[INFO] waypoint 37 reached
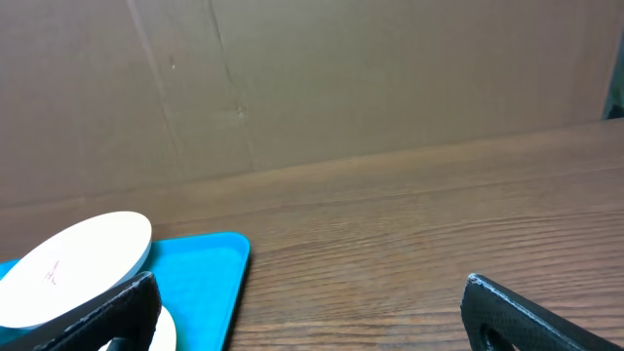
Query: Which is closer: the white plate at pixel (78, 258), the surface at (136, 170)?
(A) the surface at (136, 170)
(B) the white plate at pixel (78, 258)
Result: (B) the white plate at pixel (78, 258)
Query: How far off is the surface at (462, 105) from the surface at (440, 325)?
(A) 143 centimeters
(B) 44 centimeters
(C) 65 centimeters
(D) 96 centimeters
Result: (B) 44 centimeters
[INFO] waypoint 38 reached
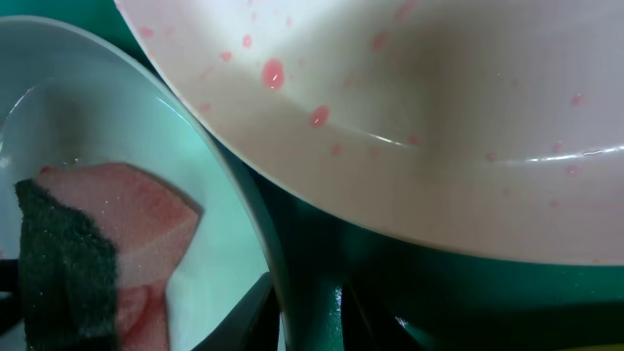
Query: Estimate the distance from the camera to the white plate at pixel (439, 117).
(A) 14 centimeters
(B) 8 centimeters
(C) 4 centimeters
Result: (B) 8 centimeters
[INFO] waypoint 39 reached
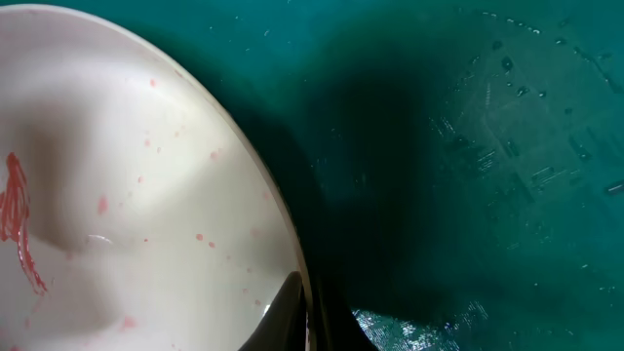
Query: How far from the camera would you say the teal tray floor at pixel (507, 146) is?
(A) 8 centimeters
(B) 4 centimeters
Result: (A) 8 centimeters
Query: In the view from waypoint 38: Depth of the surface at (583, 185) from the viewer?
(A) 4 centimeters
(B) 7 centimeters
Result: (B) 7 centimeters
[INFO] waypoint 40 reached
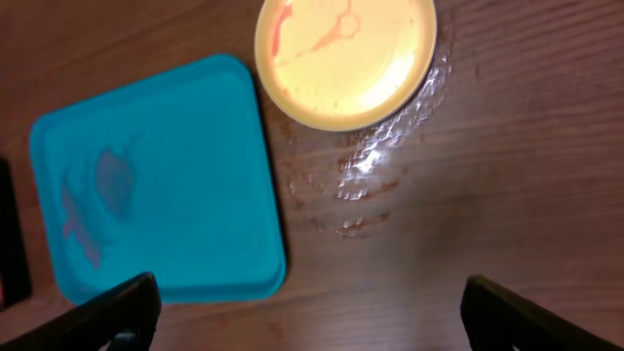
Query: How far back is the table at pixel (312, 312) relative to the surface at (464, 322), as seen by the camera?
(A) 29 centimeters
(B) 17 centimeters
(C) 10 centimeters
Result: (A) 29 centimeters
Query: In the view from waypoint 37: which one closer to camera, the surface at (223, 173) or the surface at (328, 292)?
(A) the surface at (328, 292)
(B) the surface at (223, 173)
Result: (A) the surface at (328, 292)
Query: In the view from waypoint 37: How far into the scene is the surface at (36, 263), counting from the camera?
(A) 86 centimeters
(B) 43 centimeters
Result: (B) 43 centimeters
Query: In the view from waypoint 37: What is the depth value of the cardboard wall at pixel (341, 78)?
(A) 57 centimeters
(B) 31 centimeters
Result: (A) 57 centimeters
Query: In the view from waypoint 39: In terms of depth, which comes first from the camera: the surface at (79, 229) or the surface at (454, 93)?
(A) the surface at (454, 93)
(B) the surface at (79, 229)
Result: (A) the surface at (454, 93)
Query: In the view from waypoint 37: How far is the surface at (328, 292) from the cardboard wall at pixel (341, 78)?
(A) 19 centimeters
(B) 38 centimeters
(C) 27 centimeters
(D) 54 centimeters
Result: (B) 38 centimeters
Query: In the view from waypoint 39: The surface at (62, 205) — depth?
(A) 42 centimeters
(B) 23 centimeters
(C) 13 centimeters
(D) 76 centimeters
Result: (C) 13 centimeters
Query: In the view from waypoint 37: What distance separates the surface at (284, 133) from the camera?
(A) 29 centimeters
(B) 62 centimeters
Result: (B) 62 centimeters
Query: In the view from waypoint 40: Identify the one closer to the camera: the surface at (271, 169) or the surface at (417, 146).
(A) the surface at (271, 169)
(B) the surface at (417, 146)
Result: (B) the surface at (417, 146)
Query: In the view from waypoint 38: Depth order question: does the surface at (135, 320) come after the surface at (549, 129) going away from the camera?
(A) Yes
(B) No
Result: (A) Yes
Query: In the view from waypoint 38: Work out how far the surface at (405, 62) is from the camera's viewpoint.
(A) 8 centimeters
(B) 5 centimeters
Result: (A) 8 centimeters
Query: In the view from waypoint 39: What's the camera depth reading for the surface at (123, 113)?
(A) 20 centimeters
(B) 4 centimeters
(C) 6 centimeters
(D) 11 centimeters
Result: (D) 11 centimeters
